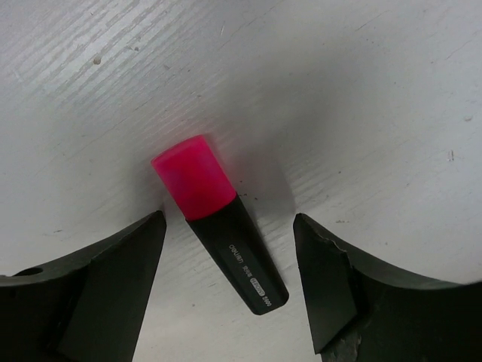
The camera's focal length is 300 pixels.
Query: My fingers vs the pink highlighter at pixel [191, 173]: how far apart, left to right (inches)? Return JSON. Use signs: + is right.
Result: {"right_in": -0.6}
